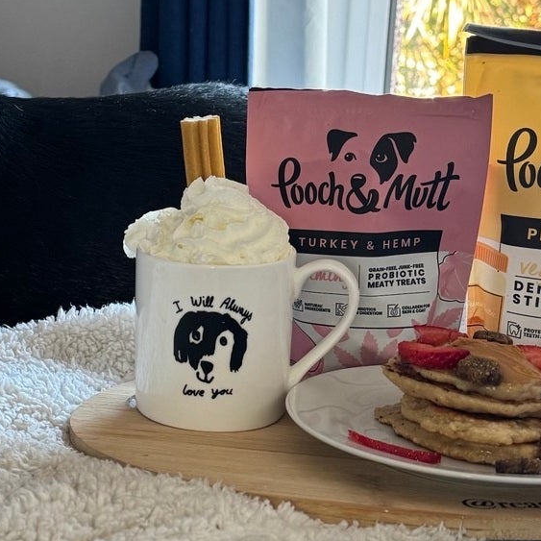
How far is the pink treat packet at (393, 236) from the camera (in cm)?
107.7
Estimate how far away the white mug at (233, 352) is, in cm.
100.5
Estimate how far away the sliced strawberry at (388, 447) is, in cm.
94.1
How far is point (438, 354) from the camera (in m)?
0.968
